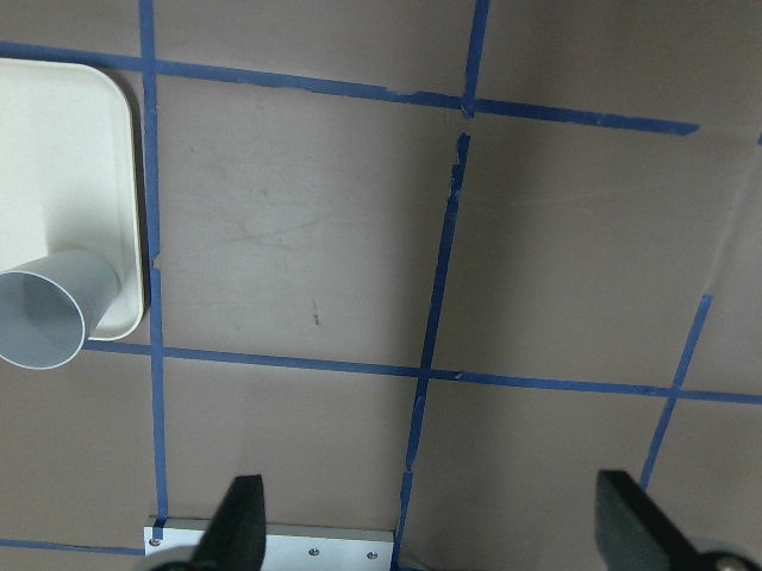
- The cup — left of the gripper or not?
- Yes
- Along the gripper's forward direction, how far do the fingertips have left to the cup?
- 0.266m
